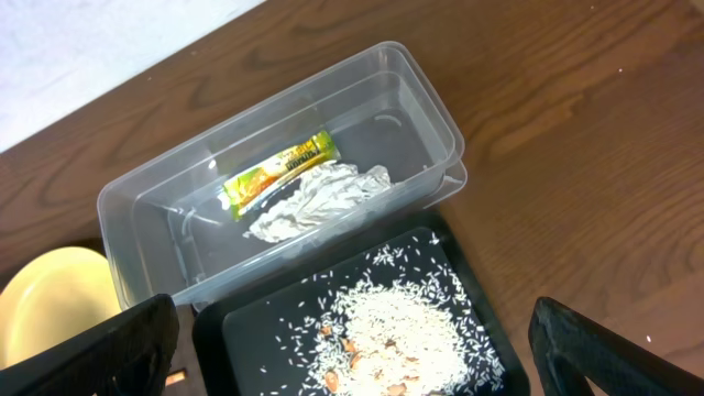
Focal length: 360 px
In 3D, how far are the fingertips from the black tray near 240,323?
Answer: About 320 millimetres
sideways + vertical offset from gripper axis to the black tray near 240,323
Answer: Left: 116 millimetres; down: 208 millimetres
